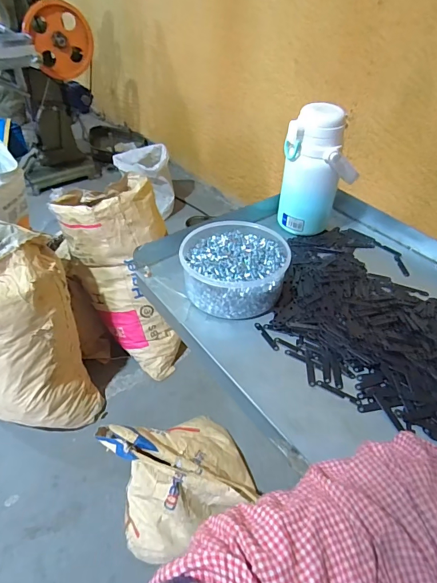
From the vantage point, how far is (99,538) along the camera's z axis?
1038 mm

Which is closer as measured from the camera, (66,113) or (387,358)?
(387,358)

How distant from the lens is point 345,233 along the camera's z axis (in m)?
0.677

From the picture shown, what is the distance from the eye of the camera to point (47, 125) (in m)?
2.425

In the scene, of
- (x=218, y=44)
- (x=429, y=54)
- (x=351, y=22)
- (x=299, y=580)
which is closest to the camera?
(x=299, y=580)

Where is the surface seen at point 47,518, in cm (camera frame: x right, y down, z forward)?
(-47.7, 63.2, 108.4)

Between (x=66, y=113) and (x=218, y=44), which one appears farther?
(x=66, y=113)

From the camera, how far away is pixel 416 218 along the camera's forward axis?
1383mm

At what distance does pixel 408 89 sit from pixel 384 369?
3.872 feet

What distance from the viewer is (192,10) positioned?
2.138 metres

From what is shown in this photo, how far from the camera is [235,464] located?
3.716 feet

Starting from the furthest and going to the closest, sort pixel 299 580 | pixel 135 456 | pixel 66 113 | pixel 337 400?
pixel 66 113 → pixel 135 456 → pixel 337 400 → pixel 299 580

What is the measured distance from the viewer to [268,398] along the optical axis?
17.04 inches

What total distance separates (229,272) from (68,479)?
3.211 ft

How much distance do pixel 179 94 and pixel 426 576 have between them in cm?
265.7

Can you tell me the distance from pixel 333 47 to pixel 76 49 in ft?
4.954

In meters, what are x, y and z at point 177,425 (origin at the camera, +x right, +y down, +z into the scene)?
(-0.131, 0.430, 1.247)

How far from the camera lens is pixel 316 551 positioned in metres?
0.258

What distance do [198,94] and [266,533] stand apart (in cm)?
246.3

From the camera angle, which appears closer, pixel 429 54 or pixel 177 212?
pixel 429 54

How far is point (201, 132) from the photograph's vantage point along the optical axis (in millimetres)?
2410

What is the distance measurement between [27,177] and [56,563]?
2.206m

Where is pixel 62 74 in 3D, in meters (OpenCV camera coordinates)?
(-0.892, -1.235, 2.220)
